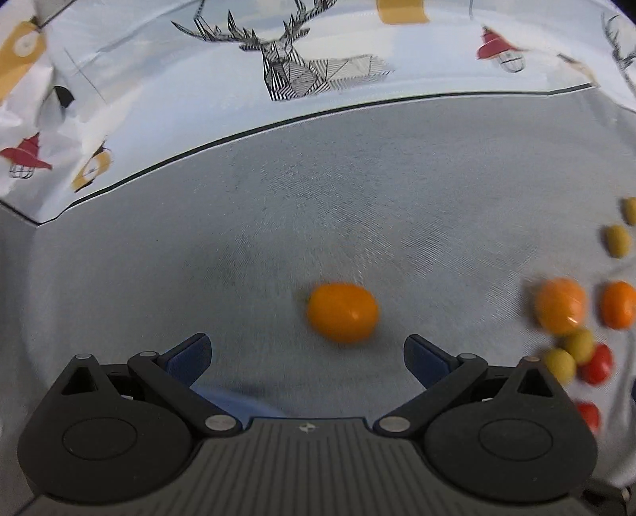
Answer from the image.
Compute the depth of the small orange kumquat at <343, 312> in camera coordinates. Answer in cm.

15.0

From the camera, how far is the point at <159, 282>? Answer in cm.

18.6

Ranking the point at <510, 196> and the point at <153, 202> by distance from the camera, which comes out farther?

point at <153, 202>

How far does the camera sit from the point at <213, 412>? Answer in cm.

6.3

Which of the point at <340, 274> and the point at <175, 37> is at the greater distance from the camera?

point at <175, 37>

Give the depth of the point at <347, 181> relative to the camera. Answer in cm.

19.4

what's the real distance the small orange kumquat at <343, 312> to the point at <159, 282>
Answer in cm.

13.0

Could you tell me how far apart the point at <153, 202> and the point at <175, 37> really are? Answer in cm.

19.2

